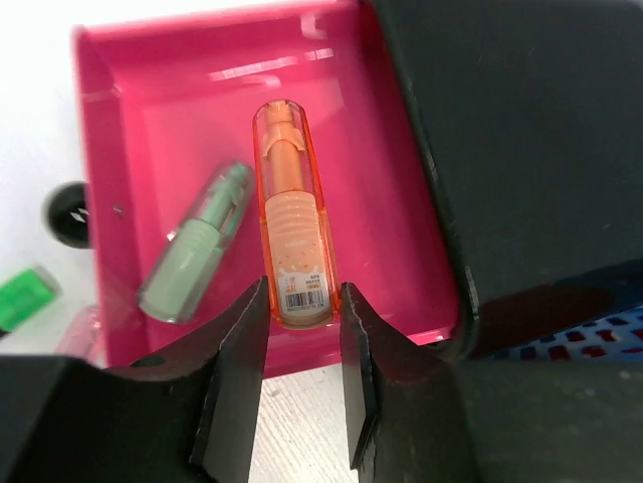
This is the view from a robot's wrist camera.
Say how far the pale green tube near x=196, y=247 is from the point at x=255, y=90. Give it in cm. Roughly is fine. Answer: Approximately 9 cm
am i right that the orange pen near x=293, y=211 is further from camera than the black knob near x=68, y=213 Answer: No
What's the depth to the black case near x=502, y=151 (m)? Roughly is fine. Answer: Approximately 0.17 m
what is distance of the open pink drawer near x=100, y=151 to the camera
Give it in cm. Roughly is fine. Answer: Approximately 17 cm
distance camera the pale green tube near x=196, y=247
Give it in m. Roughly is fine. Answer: Approximately 0.18 m
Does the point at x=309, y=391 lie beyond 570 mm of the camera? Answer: No
